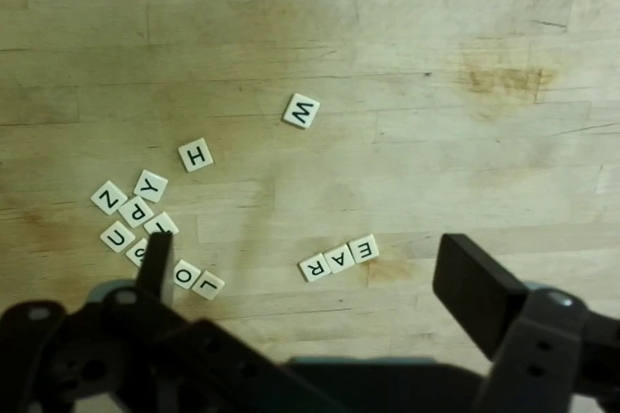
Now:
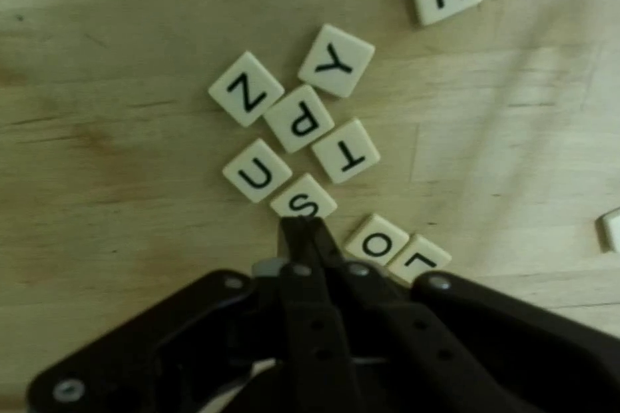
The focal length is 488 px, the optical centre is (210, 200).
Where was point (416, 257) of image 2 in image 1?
[205, 283]
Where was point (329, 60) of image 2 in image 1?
[147, 185]
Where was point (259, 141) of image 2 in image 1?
[117, 222]
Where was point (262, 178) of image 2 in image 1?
[119, 240]
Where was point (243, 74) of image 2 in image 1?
[106, 191]
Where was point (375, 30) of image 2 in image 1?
[168, 173]
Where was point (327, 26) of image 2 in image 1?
[144, 171]
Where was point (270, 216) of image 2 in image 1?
[126, 260]
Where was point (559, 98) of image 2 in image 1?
[261, 204]
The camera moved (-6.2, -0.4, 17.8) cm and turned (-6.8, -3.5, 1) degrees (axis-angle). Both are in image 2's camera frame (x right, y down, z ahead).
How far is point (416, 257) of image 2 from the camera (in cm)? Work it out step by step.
In image 1: (205, 283)
Lens distortion: small
Corrected for the turn = (205, 283) rotated by (6.8, 3.5, -1) degrees = (236, 224)
Shift in x = 236 - 416 = -180 px
Pixels from centre = 236 - 210 = 26 px
Depth = (focal length × move right - pixels from centre × move ahead) / shift = (488 × (-6.2) - 26 × 17.8) / (-180) = (-3025.6 - 462.8) / (-180) = -3488.4 / (-180) = 19.4 cm
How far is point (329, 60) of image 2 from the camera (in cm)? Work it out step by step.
In image 1: (147, 185)
Lens distortion: small
Corrected for the turn = (147, 185) rotated by (6.8, 3.5, -1) degrees = (176, 128)
Shift in x = 176 - 329 = -153 px
Pixels from centre = 176 - 210 = -34 px
Depth = (focal length × move right - pixels from centre × move ahead) / shift = (488 × (-6.2) - (-34) × 17.8) / (-153) = (-3025.6 - (-605.2)) / (-153) = -2420.4 / (-153) = 15.8 cm
